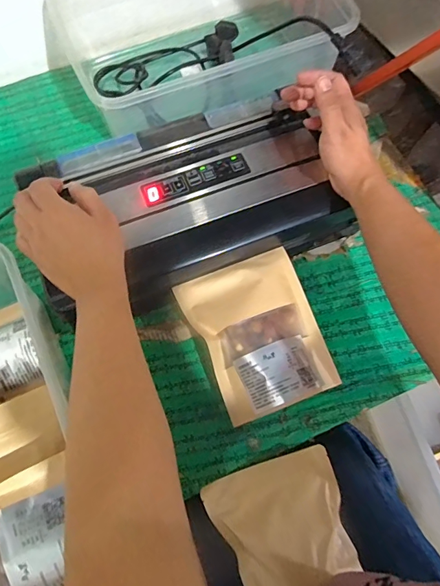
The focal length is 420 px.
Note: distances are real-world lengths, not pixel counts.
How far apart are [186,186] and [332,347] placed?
255mm

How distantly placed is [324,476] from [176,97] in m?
0.541

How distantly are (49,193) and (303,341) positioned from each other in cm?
29.8

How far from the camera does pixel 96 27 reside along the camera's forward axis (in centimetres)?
65.4

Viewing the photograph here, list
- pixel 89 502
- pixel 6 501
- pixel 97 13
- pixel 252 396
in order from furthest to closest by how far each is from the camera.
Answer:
pixel 97 13, pixel 252 396, pixel 6 501, pixel 89 502

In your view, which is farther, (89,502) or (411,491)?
(411,491)

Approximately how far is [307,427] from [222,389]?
106 mm

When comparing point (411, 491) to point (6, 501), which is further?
point (411, 491)

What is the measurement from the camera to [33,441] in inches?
15.15

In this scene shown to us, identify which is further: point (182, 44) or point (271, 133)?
point (182, 44)

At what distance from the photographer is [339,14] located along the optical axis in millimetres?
582

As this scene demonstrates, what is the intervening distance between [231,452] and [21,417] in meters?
0.216

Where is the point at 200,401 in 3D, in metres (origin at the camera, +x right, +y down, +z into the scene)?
(-0.022, 0.124, 0.484)

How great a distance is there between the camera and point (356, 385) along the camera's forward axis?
488mm

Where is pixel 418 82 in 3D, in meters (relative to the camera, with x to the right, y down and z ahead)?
(0.282, -0.298, 0.602)

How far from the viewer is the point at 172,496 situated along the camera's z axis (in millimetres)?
291

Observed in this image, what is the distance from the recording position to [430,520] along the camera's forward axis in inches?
31.25

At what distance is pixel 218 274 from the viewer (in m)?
0.489

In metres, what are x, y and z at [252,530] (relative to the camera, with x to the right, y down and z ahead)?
(0.034, 0.245, 0.439)

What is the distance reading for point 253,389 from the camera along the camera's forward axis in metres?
0.447

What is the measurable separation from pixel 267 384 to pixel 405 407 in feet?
1.283

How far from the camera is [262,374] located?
1.475 ft

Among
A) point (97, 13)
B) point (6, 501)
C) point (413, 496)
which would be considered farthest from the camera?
point (413, 496)
